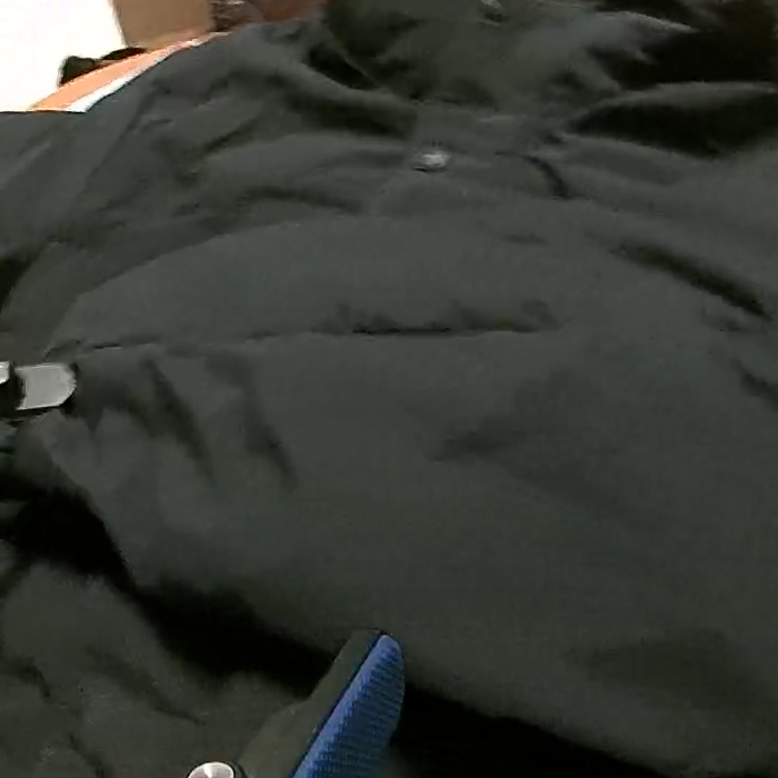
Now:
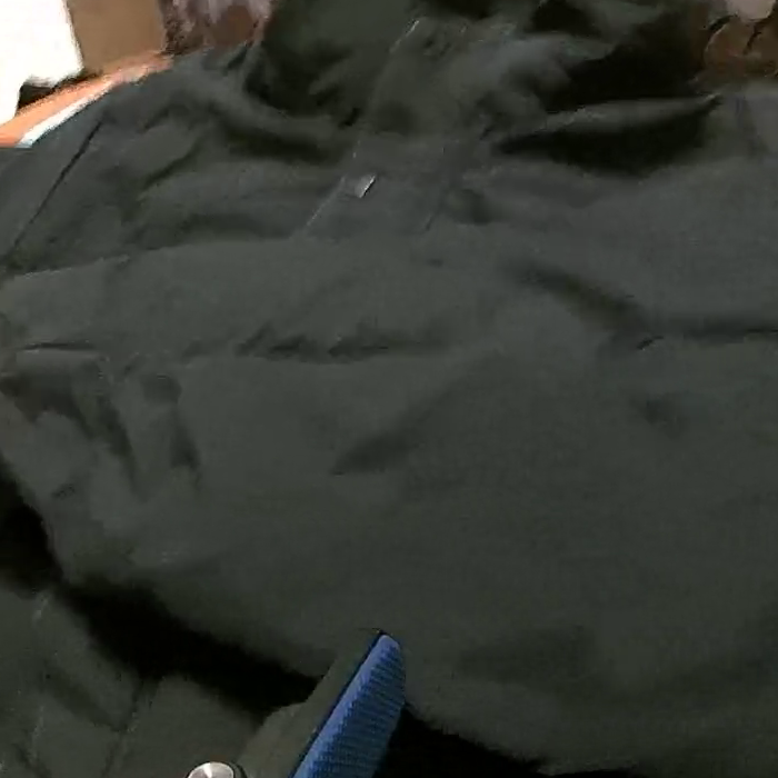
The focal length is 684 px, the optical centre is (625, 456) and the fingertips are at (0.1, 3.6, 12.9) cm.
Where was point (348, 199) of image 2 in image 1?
[420, 174]
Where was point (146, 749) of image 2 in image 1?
[217, 739]
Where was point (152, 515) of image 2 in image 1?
[223, 505]
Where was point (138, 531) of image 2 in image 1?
[207, 523]
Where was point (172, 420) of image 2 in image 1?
[245, 404]
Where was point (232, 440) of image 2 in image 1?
[312, 424]
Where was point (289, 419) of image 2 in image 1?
[373, 402]
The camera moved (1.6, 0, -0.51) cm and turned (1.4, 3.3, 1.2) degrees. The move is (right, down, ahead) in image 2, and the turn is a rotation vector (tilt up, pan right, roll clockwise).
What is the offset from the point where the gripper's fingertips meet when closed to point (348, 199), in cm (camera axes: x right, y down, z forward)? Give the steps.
Match in image 1: (420, 174)
Lens distortion: too large to triangulate
Depth by eye ≈ 27.3 cm
Right of the camera ≈ -12.4 cm
Down from the camera ≈ -11.5 cm
Offset = (right, down, depth) - fingertips = (-12.4, -11.5, 27.3) - (0.1, 3.6, 12.9) = (-12.5, -15.1, 14.4) cm
Between the fingers? no
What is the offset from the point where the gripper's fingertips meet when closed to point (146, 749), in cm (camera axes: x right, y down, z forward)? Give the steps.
Match in image 1: (217, 739)
Lens distortion: too large to triangulate
Depth by eye ≈ 13.6 cm
Right of the camera ≈ -12.7 cm
Down from the camera ≈ 7.8 cm
Offset = (right, down, depth) - fingertips = (-12.7, 7.8, 13.6) - (0.1, 3.6, 12.9) = (-12.8, 4.2, 0.7) cm
Between the fingers? no
